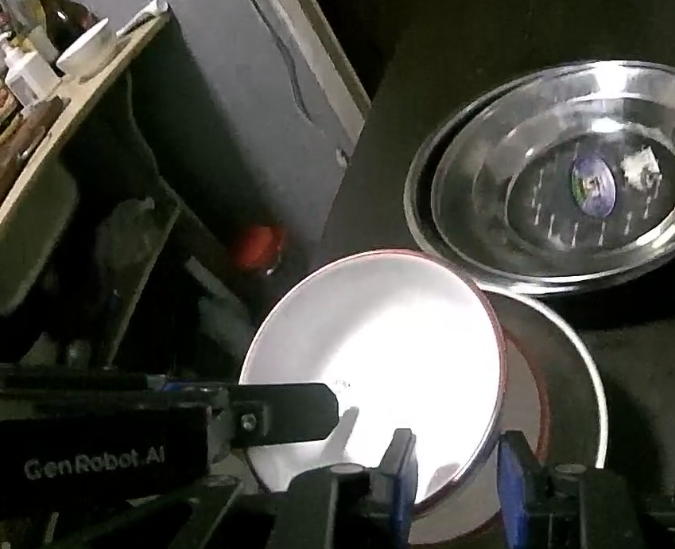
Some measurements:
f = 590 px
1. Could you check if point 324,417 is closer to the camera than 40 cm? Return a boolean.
True
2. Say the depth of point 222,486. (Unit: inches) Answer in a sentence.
Seen from the camera, point 222,486 lies at a depth of 3.5 in.
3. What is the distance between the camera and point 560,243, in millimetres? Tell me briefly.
Point 560,243 is at a depth of 265 mm.
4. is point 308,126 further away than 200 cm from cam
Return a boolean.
False
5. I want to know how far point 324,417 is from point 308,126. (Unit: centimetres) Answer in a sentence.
Taking depth into account, point 324,417 and point 308,126 are 108.9 cm apart.
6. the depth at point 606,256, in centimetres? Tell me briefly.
Looking through the camera, point 606,256 is about 23.9 cm away.
